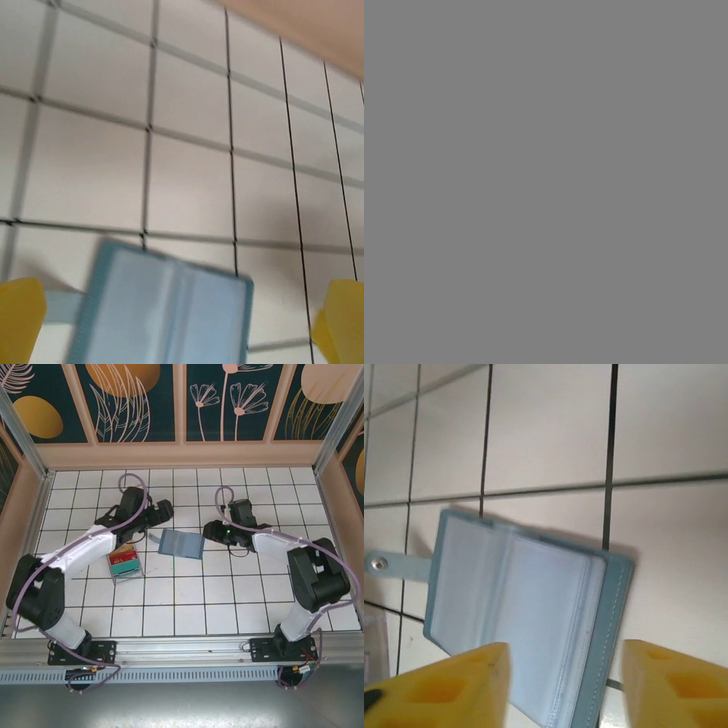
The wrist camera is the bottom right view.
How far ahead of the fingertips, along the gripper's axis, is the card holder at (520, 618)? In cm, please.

~7.5 cm

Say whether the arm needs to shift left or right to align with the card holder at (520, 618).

left

